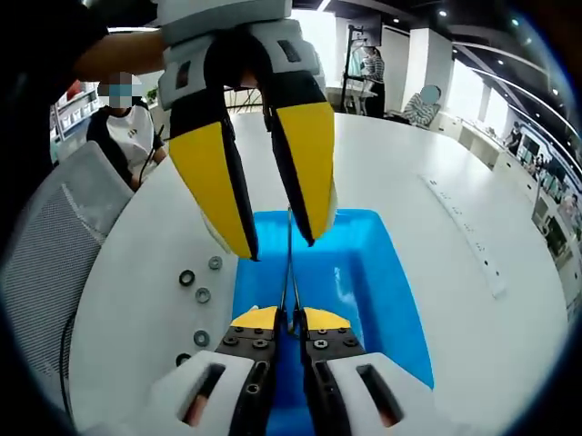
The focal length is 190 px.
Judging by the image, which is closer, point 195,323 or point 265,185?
point 195,323

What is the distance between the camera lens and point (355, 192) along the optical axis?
27.9 centimetres

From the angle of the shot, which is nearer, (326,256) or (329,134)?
(329,134)

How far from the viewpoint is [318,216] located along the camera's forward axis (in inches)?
2.65

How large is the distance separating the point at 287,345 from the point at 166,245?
180mm

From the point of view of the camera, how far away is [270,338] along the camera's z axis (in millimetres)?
72

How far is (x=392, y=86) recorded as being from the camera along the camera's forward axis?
2.955 m

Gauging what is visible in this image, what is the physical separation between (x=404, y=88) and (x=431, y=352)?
15.604 ft

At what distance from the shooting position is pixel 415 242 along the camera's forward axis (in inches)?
8.22

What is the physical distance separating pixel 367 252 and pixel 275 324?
12.1cm

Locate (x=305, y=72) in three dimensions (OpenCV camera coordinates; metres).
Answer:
(0.005, -0.062, 0.061)

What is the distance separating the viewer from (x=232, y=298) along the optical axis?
0.161 meters

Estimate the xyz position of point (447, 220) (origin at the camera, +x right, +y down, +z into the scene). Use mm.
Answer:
(255, -3, 240)

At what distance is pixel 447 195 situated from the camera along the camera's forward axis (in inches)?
11.33

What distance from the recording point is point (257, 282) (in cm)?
17.2

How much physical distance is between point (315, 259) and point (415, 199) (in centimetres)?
21.5

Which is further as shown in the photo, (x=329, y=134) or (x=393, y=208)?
(x=393, y=208)

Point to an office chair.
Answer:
(55, 236)
